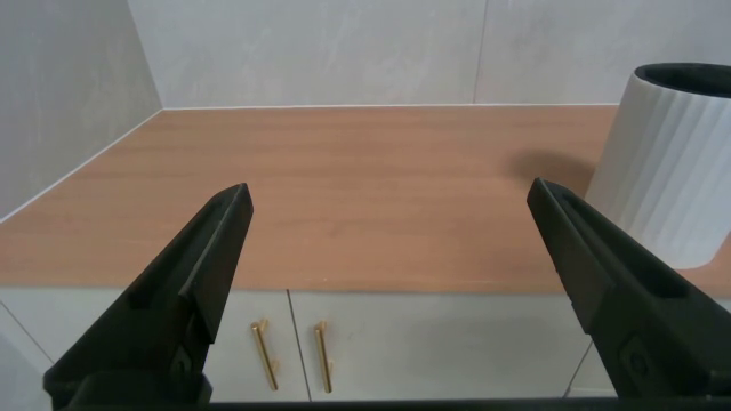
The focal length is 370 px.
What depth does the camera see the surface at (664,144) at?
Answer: about 0.373 m
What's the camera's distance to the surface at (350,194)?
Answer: about 0.571 m
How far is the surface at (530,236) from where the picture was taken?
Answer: about 0.474 m
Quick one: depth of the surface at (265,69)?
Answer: about 0.882 m
